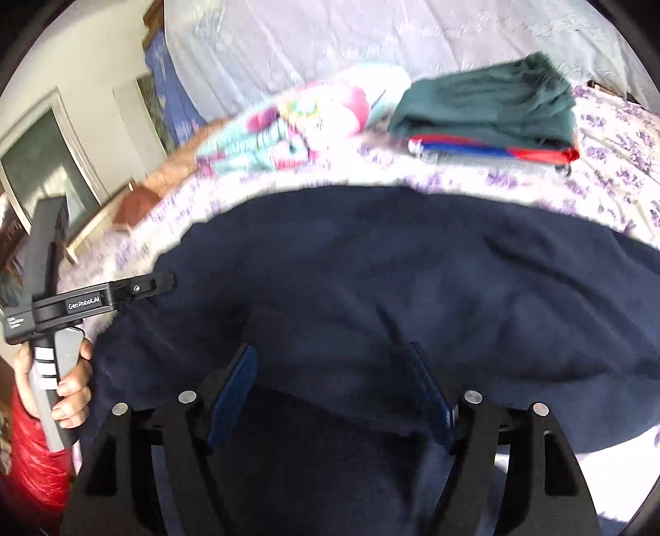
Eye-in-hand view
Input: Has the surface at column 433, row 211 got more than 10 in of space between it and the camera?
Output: No
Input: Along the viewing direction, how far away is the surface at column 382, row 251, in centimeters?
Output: Estimated at 18.7 cm.
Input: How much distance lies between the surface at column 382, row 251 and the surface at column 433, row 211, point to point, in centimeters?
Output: Approximately 5.4 cm.
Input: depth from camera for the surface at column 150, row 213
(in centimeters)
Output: I'd estimate 49.3 cm.
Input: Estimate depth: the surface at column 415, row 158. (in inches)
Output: That's 11.5 in.
